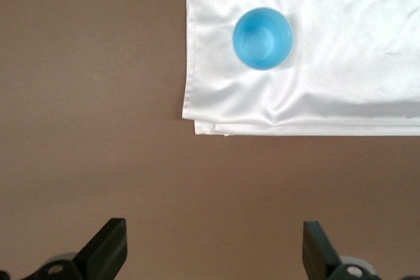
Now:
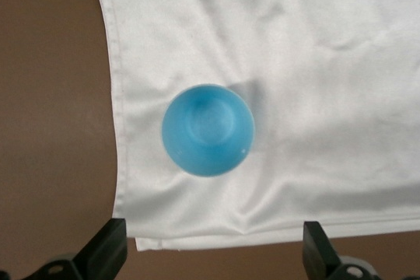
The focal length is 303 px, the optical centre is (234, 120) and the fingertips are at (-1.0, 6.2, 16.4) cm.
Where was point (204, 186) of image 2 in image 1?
[248, 89]
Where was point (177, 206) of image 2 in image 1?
[228, 101]
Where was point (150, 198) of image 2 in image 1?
[209, 94]
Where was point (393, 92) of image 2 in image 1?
[391, 33]
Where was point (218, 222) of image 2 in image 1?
[256, 115]
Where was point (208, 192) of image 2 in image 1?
[250, 93]
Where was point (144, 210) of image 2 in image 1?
[204, 101]
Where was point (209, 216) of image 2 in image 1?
[250, 110]
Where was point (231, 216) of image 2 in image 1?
[265, 112]
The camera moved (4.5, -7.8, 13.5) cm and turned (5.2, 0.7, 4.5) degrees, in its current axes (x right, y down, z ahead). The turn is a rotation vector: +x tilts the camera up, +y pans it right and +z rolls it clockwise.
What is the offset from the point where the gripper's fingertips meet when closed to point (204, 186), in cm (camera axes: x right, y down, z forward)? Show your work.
In image 1: (248, 89)
Lens distortion: small
Without the rotation = (248, 89) rotated by (-5.2, -0.7, -4.5) degrees = (243, 116)
Disparity in y = 116 - 186 = -70 px
Pixels from centre = 116 - 120 = -4 px
Depth = (focal length * move down - pixels from centre * move ahead) / disparity = (303 * (-7.8) - (-4) * 13.5) / (-70) = (-2363.4 - (-54)) / (-70) = -2309.4 / (-70) = 33.0 cm
Right of the camera = (x - centre x) * depth / focal length = (204 - 234) * 33.0 / 303 = -3.3 cm
Down from the camera = (y - centre y) * depth / focal length = (186 - 120) * 33.0 / 303 = 7.2 cm
From the fingertips = (right, down, depth) - fingertips = (-3.3, 7.2, 33.0) - (-1.0, 6.2, 16.4) = (-2.3, 1.0, 16.6) cm
Between the fingers? no
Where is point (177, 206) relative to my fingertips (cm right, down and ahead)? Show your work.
In image 1: (228, 101)
Lens distortion: small
Without the rotation = (228, 101) rotated by (-5.2, -0.7, -4.5) degrees = (224, 129)
Disparity in y = 129 - 206 = -77 px
Pixels from centre = 129 - 120 = 9 px
Depth = (focal length * move down - pixels from centre * move ahead) / disparity = (303 * (-7.8) - 9 * 13.5) / (-77) = (-2363.4 - 121.5) / (-77) = -2484.9 / (-77) = 32.3 cm
Right of the camera = (x - centre x) * depth / focal length = (177 - 234) * 32.3 / 303 = -6.1 cm
Down from the camera = (y - centre y) * depth / focal length = (206 - 120) * 32.3 / 303 = 9.2 cm
From the fingertips = (right, down, depth) - fingertips = (-6.1, 9.2, 32.3) - (-1.0, 6.2, 16.4) = (-5.1, 3.0, 15.9) cm
Between the fingers? no
